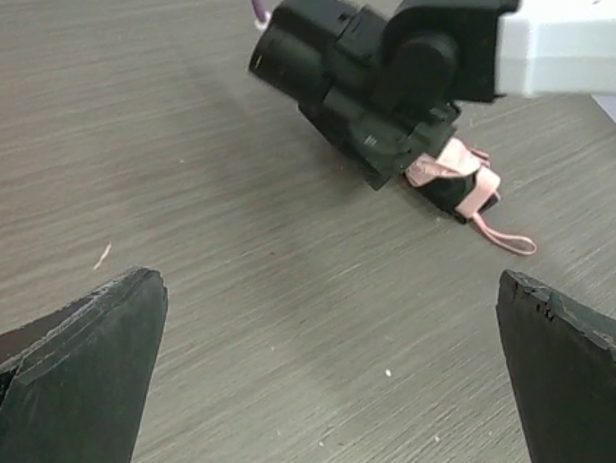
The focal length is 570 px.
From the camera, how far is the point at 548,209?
613 millimetres

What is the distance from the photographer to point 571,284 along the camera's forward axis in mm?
565

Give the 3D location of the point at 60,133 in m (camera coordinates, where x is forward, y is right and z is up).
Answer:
(0.481, -0.206, 0.082)

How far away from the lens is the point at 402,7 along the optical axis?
294mm

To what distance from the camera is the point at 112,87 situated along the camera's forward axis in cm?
52.2

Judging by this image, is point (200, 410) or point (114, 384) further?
point (200, 410)

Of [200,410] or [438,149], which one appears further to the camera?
[438,149]

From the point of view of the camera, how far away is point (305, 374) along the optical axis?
43.7cm

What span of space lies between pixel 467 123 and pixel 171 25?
1.125 ft

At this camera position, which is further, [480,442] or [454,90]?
[480,442]

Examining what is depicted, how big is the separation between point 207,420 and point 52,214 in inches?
7.66

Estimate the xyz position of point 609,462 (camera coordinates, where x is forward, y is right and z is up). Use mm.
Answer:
(88, 48, -37)

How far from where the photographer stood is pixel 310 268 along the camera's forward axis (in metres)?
0.486

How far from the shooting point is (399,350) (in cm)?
47.0

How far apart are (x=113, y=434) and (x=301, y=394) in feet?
1.055

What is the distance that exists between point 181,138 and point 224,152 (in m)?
0.040

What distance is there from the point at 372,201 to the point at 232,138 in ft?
0.476

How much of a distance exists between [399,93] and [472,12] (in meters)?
0.058

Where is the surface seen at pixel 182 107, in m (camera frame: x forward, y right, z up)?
(0.534, -0.116, 0.116)

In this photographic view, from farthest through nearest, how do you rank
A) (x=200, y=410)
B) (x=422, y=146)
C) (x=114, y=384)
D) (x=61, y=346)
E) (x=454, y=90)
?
(x=422, y=146) > (x=200, y=410) > (x=454, y=90) > (x=114, y=384) > (x=61, y=346)

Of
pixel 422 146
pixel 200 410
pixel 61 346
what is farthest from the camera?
pixel 422 146

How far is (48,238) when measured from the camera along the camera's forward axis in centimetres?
43.3

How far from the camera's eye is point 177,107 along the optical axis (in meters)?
0.532
